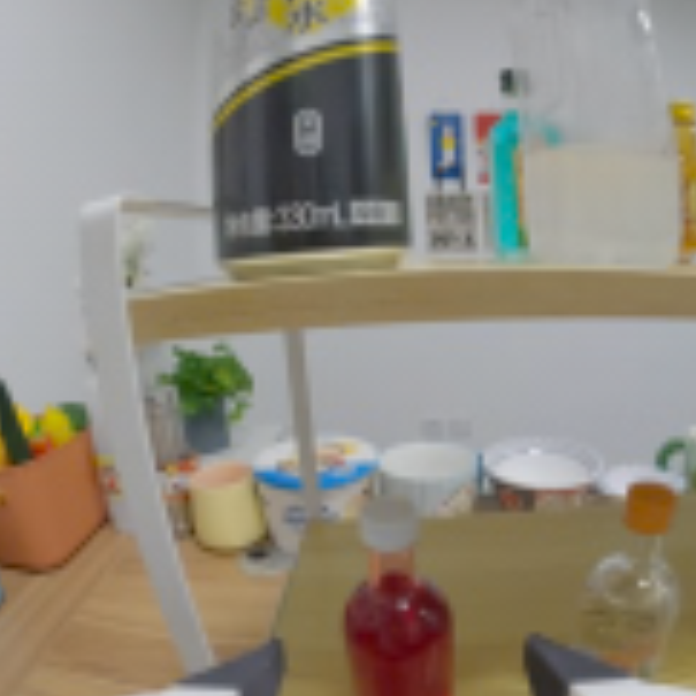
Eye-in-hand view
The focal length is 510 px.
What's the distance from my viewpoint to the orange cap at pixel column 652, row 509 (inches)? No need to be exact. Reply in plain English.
The orange cap at pixel column 652, row 509 appears at a camera distance of 5 inches.
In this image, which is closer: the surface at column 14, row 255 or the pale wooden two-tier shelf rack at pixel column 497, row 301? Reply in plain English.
For the surface at column 14, row 255 versus the pale wooden two-tier shelf rack at pixel column 497, row 301, closer to the camera is the pale wooden two-tier shelf rack at pixel column 497, row 301.
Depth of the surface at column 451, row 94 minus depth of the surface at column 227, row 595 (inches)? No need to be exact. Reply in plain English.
The distance from the camera to the surface at column 451, row 94 minus the distance to the surface at column 227, row 595 comes out to 50 inches.
